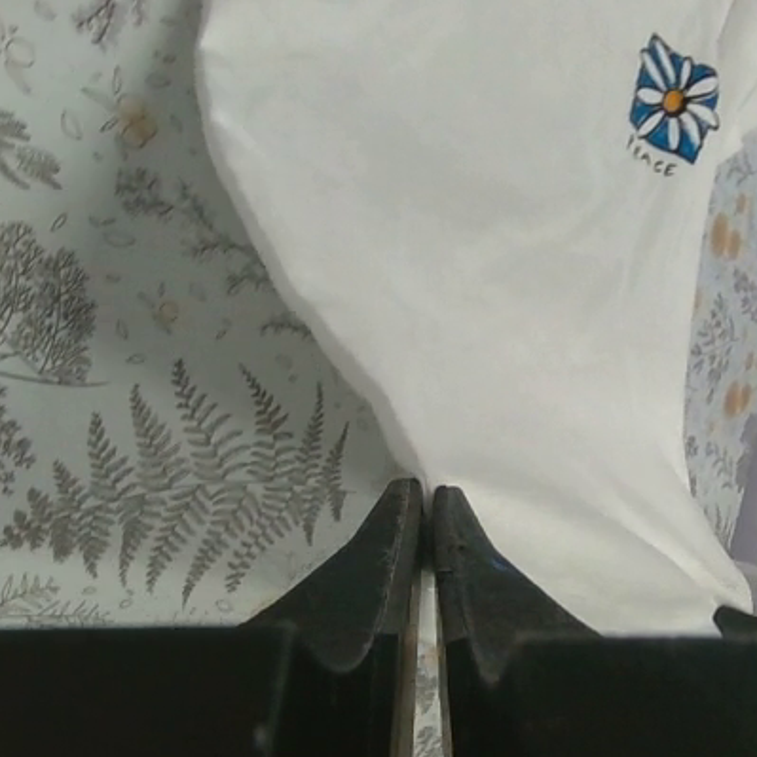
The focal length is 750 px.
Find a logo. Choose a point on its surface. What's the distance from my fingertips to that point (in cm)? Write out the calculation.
Where the fingertips would meet: pixel (426, 499), depth: about 14.9 cm
Logo: pixel (672, 116), depth: about 52.2 cm
Ahead = object depth - fingertip depth = 52.2 - 14.9 = 37.3 cm
Right of the fingertips: about 17.0 cm
Down from the fingertips: about -22.4 cm
Distance = sqrt(ahead^2 + right^2 + down^2) = sqrt(37.3^2 + 17.0^2 + (-22.4)^2) = 46.7 cm
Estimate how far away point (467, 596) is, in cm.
8.8
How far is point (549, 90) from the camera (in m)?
0.42
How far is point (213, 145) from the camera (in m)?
0.27
